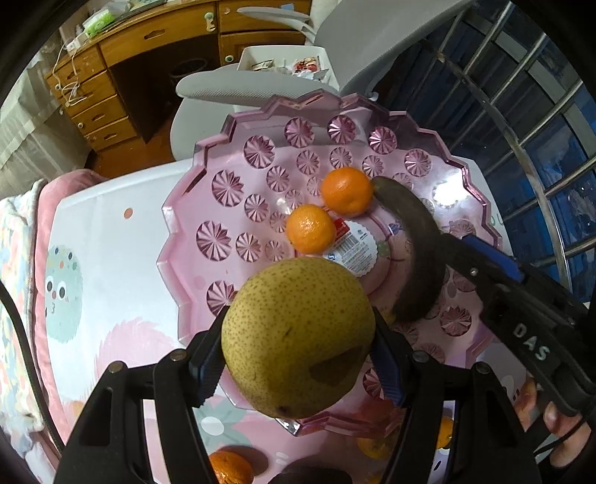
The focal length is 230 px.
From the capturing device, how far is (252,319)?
0.072 m

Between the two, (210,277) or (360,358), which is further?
(210,277)

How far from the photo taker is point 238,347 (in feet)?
0.234

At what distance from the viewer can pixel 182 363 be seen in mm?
68

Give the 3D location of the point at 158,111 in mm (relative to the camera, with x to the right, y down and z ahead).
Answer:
(-818, -836, 986)

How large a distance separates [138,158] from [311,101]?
3.891 ft

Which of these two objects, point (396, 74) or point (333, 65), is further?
point (396, 74)

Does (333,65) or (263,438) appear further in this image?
(333,65)

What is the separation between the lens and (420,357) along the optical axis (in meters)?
0.069

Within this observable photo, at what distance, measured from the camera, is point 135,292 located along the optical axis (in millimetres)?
171

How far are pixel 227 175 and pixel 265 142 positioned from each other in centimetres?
4.6

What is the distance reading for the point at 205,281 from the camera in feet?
0.431

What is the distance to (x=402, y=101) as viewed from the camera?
0.587 meters

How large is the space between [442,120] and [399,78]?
252mm

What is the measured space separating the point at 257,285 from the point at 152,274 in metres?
0.154

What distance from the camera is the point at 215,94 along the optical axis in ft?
0.743

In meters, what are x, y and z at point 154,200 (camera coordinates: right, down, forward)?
(-0.145, -0.053, 0.198)
